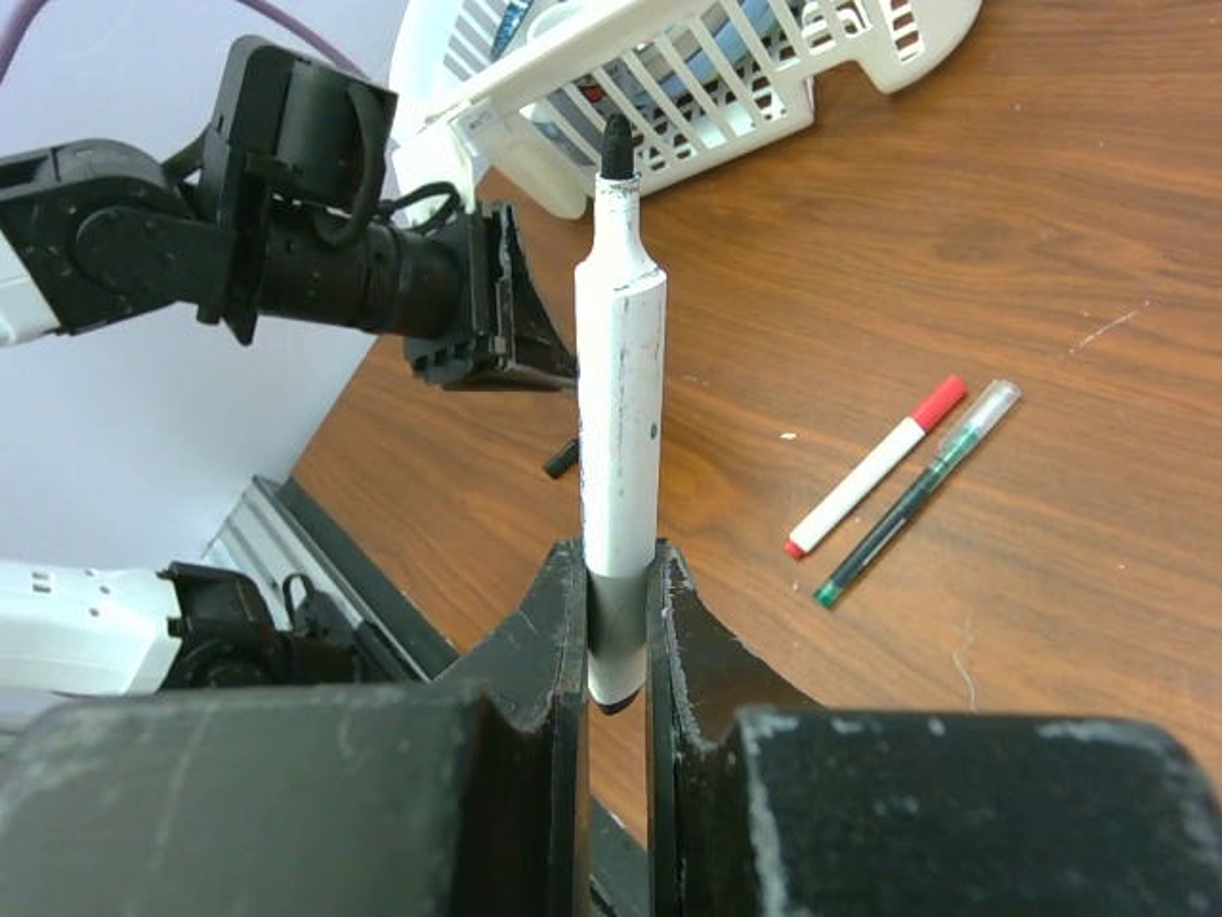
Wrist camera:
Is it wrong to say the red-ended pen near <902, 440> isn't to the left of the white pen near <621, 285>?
no

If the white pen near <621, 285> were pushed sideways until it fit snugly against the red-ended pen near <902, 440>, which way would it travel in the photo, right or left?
right

